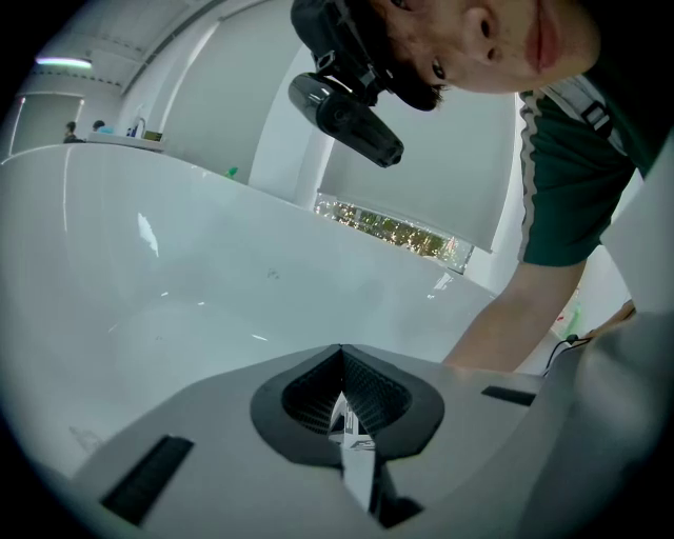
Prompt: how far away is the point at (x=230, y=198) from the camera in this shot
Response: 16.7 inches

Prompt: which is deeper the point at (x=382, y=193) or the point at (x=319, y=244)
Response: The point at (x=382, y=193)

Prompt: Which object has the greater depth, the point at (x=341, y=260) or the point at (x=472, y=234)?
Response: The point at (x=472, y=234)

